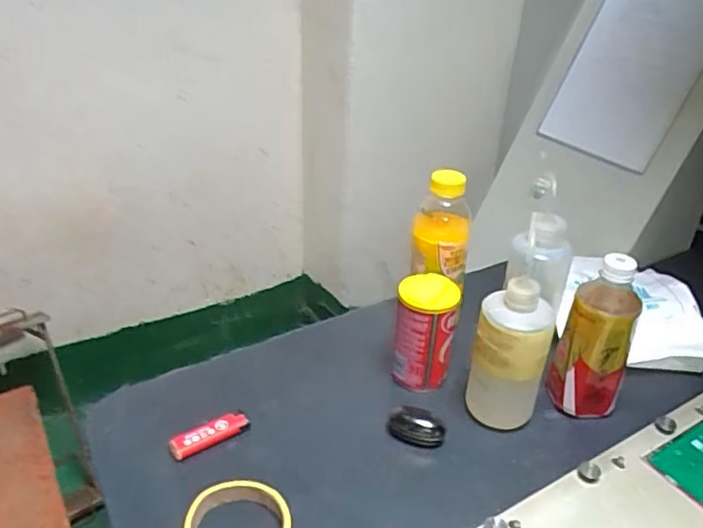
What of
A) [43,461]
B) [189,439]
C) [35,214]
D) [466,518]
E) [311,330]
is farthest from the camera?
[35,214]

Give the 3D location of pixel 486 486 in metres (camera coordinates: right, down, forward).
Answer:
(0.128, 0.210, 0.558)

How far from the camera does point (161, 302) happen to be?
1.799 metres

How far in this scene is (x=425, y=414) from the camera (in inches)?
24.22

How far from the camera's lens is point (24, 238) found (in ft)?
5.184

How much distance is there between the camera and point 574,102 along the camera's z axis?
950 mm

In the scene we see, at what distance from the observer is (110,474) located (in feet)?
1.862

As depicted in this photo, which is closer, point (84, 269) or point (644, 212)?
point (644, 212)

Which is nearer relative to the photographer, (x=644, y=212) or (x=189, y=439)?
(x=189, y=439)

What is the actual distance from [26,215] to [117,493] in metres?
1.261

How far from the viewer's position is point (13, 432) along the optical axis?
1.034 metres

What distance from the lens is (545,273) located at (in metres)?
0.697

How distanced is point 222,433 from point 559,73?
0.785m

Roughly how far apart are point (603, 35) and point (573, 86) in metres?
0.082

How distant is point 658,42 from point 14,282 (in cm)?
157.0

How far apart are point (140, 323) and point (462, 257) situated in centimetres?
132.7

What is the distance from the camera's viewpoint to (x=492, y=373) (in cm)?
60.1

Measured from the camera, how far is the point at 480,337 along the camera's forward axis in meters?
0.594

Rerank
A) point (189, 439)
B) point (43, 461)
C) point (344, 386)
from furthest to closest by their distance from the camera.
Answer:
point (43, 461) → point (344, 386) → point (189, 439)

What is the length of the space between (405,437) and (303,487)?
0.381ft

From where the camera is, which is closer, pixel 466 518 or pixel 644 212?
pixel 466 518

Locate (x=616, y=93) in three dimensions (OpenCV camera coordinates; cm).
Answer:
(41.6, -26.7, 93.3)

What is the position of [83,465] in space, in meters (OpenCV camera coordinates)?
(-0.709, 0.533, 1.562)
